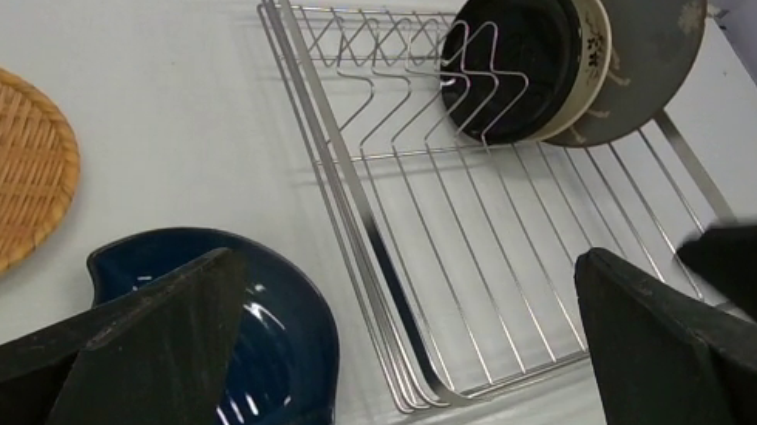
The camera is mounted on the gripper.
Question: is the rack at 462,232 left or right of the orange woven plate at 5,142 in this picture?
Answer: Right

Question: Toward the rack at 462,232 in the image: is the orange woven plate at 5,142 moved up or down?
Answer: Down

